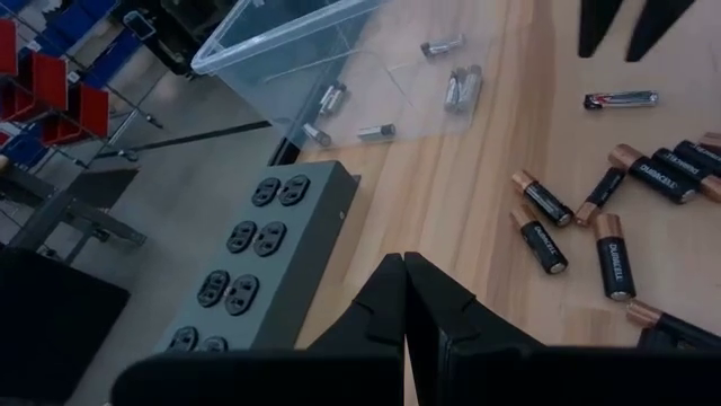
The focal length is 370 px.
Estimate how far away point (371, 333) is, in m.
0.061
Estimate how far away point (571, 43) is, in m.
0.322
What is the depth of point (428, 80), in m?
0.295
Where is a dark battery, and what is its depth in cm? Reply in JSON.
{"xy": [530, 187], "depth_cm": 25.0}
